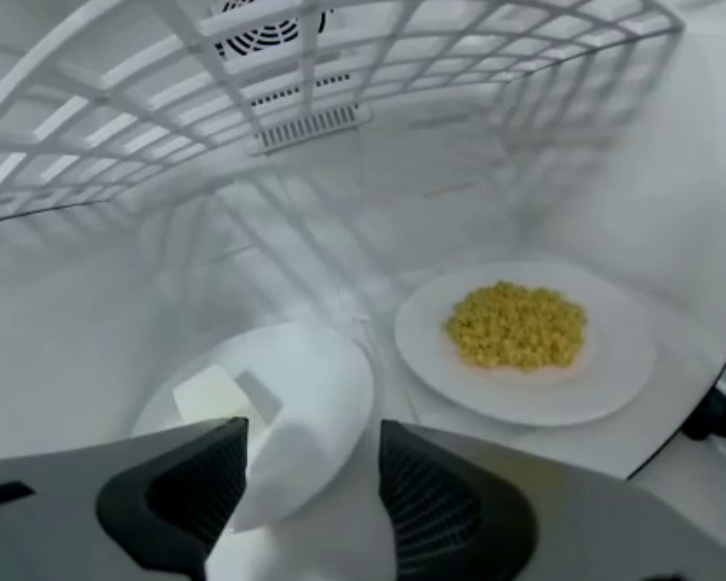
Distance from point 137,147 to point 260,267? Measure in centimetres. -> about 14 centimetres
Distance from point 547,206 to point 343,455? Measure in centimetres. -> about 24 centimetres
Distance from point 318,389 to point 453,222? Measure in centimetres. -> about 19 centimetres
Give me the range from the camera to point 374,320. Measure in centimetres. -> about 22 centimetres
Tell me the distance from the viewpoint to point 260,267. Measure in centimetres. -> about 22 centimetres
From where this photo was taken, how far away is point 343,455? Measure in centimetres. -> about 10 centimetres
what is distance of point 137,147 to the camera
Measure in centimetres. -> about 9 centimetres
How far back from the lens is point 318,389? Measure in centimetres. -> about 14 centimetres
